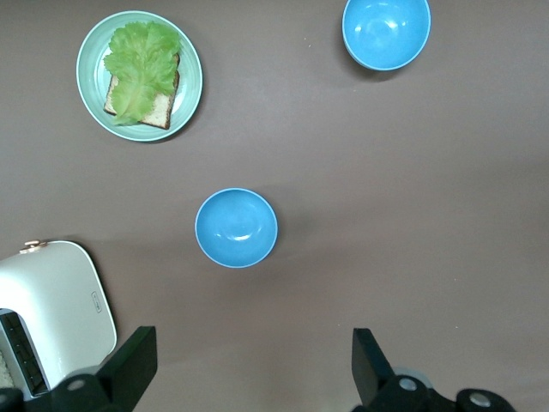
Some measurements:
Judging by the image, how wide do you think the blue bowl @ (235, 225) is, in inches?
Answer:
5.4 inches.
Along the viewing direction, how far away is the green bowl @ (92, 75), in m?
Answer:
0.540 metres.
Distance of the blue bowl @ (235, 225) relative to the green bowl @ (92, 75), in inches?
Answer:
13.4 inches.
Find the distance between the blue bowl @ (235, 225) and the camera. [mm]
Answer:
591 millimetres.
